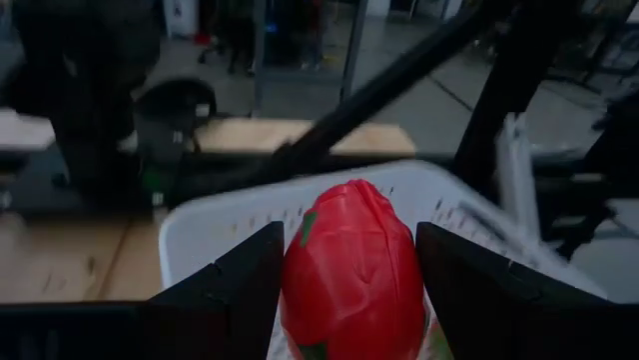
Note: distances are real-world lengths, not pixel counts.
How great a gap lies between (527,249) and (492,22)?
16.8 cm

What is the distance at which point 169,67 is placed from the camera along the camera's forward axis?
2.830 meters

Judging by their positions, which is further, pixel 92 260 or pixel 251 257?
pixel 92 260

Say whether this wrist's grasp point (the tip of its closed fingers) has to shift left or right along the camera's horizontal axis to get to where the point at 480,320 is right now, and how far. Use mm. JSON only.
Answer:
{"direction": "right", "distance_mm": 25}

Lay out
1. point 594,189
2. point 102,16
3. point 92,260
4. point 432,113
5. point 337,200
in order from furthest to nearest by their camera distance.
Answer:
point 432,113, point 594,189, point 92,260, point 102,16, point 337,200

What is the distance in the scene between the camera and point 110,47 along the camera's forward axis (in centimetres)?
21.6

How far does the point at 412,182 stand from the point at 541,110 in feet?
11.963

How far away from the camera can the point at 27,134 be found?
1.113 ft

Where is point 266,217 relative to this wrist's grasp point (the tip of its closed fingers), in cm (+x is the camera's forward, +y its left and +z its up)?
(7.5, 4.2, -0.1)

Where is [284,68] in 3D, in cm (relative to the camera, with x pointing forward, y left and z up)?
(219.7, 25.6, 77.8)

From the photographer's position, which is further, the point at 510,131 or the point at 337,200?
the point at 510,131

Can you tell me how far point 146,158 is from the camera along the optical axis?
29.3cm

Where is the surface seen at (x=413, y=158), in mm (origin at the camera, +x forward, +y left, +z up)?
(388, -111, 29)

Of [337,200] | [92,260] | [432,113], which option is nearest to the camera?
[337,200]

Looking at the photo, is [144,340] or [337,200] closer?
[144,340]

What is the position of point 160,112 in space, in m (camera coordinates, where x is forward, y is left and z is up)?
(0.380, 0.191, 0.083)

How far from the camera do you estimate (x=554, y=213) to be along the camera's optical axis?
388 mm

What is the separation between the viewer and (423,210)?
0.746ft

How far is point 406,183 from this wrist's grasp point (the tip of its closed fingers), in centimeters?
13.2

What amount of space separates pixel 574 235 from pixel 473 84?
10.897ft

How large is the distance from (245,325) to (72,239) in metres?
0.255

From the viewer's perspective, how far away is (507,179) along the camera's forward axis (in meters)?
0.297

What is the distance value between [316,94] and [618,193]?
7.855 ft

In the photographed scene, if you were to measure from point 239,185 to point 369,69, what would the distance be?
248.4cm

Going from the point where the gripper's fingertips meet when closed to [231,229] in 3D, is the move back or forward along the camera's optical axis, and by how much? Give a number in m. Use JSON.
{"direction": "forward", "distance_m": 0.064}

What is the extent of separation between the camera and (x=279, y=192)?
188 mm

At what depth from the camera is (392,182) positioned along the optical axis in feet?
0.757
